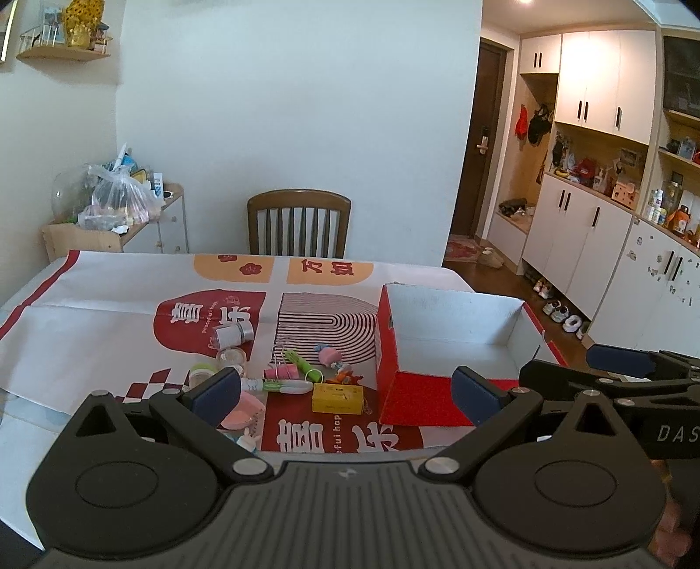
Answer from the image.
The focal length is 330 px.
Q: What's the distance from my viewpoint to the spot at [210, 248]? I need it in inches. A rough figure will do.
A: about 58 in
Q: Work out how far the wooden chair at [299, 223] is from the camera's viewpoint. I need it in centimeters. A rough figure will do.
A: about 147 cm
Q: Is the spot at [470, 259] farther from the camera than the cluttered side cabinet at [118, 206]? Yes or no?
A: yes
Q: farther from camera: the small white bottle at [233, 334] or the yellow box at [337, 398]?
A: the small white bottle
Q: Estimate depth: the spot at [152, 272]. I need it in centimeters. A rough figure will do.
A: about 72 cm
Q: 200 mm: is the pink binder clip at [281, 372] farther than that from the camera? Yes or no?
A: yes
